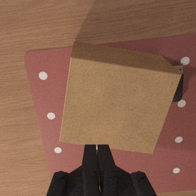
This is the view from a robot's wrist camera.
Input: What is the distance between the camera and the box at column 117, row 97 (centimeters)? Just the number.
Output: 22.8
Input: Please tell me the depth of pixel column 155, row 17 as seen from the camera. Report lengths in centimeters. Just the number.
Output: 26.5
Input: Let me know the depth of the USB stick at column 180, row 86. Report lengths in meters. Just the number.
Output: 0.294
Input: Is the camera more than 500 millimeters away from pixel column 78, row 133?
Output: No
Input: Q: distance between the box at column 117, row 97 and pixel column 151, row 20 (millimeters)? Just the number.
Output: 104
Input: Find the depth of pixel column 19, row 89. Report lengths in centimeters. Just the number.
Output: 29.4
